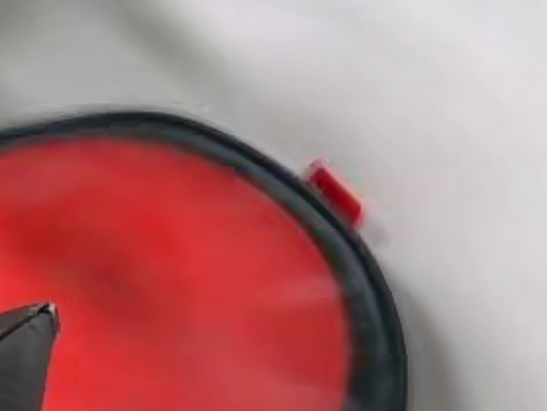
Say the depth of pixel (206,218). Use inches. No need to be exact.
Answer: 8
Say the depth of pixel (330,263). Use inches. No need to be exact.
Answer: 8
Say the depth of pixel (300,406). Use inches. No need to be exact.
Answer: 7
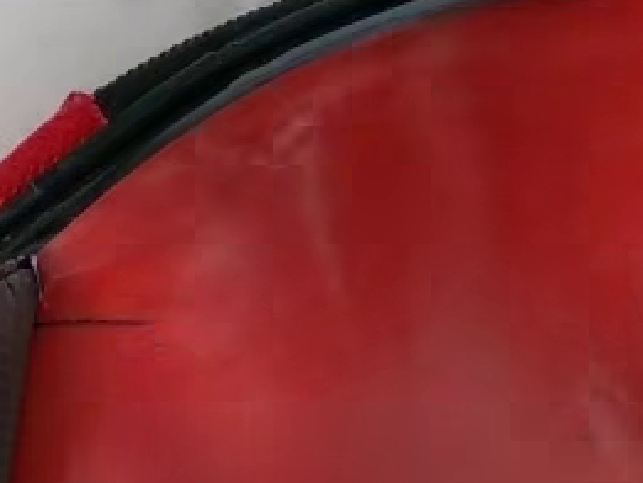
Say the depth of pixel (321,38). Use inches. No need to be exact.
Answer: 5
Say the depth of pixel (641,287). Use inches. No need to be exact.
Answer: 4
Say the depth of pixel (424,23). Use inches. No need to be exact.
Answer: 5
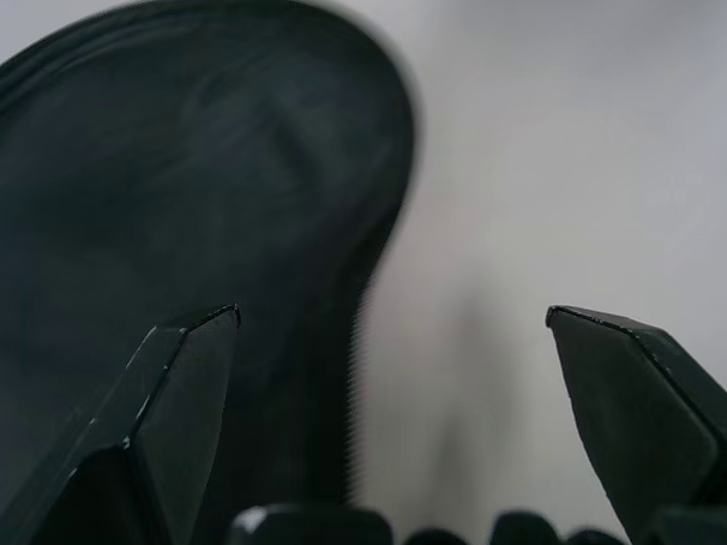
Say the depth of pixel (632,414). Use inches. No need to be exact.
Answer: 3
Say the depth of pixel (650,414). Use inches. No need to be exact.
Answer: 3
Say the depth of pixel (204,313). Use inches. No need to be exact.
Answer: 3
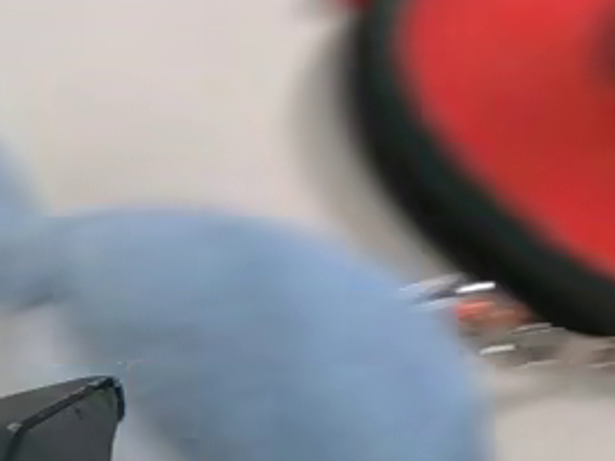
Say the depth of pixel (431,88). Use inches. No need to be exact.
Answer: 9
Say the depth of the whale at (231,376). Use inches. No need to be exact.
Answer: 5
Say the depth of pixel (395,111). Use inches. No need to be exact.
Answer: 9
